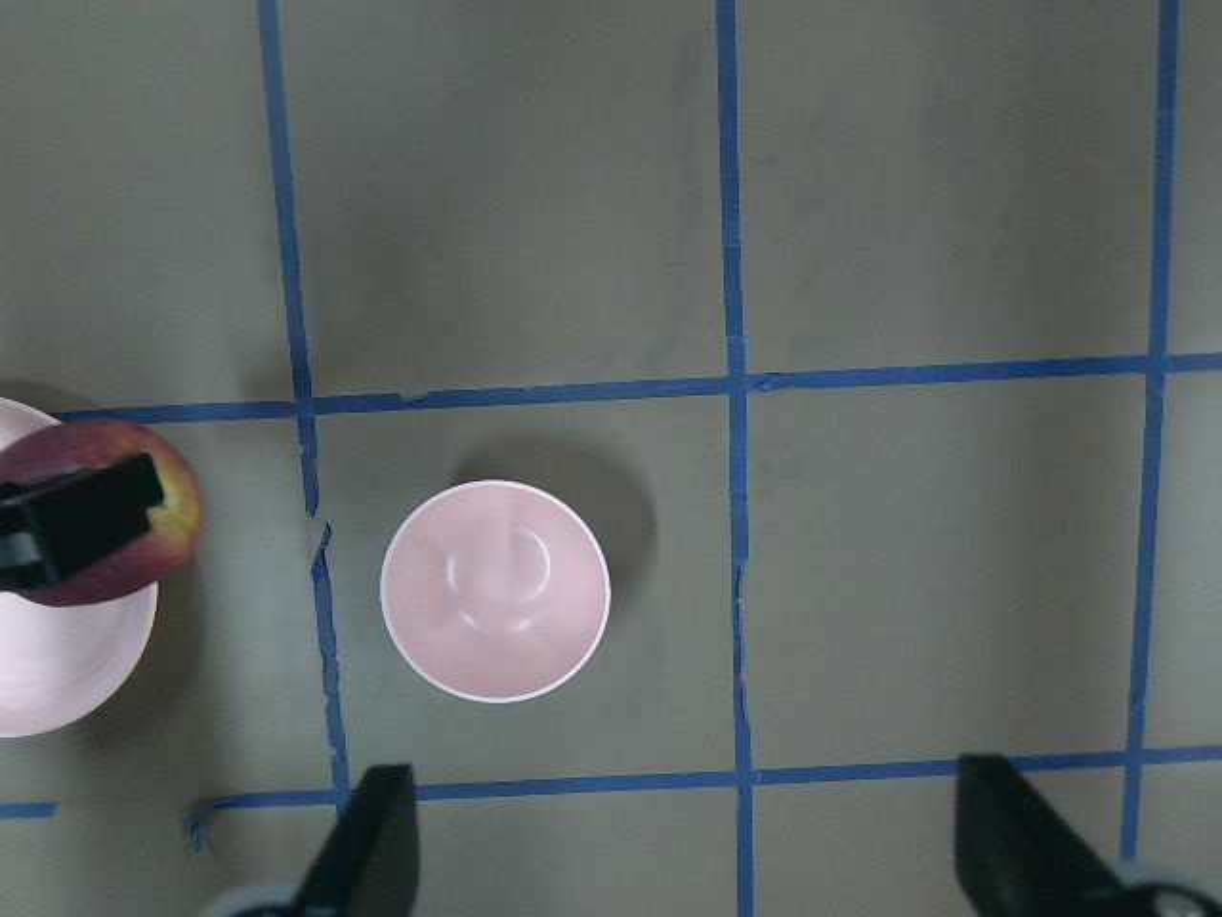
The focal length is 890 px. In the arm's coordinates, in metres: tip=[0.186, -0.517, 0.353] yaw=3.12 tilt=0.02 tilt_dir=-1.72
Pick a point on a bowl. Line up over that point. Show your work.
Bowl: at (493, 595)
Where the gripper would land: (636, 503)
Gap right in the image: about -0.083 m
Gap up in the image: about -0.051 m
Image right, in the arm's axes = (cos(yaw), sin(yaw)) = (cos(3.12), sin(3.12)) = (-1.000, 0.022)
Image up, in the arm's axes = (-sin(yaw), cos(yaw)) = (-0.022, -1.000)
Move = gap right * image right + gap up * image up = -0.083 * (-1.000, 0.022) + (-0.051) * (-0.022, -1.000) = (0.084, 0.049) m
Goal = tip + move = (0.186, -0.517) + (0.084, 0.049) = (0.270, -0.468) m
Length of the move = sqrt(0.084^2 + 0.049^2) = 0.097 m
Lined up before moving (within 0.02 m)? 0.097 >= 0.02, so no
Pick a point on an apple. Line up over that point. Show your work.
Apple: at (168, 522)
Where the gripper would land: (636, 503)
Gap right in the image: about -0.229 m
Gap up in the image: about 0.008 m (as if seen from straight overhead; perspective puts the point's pixel below the landing spot)
Image right, in the arm's axes = (cos(yaw), sin(yaw)) = (cos(3.12), sin(3.12)) = (-1.000, 0.022)
Image up, in the arm's axes = (-sin(yaw), cos(yaw)) = (-0.022, -1.000)
Move = gap right * image right + gap up * image up = -0.229 * (-1.000, 0.022) + 0.008 * (-0.022, -1.000) = (0.229, -0.013) m
Goal = tip + move = (0.186, -0.517) + (0.229, -0.013) = (0.415, -0.530) m
Length of the move = sqrt(0.229^2 + (-0.013)^2) = 0.229 m
Lined up before moving (within 0.02 m)? 0.229 >= 0.02, so no
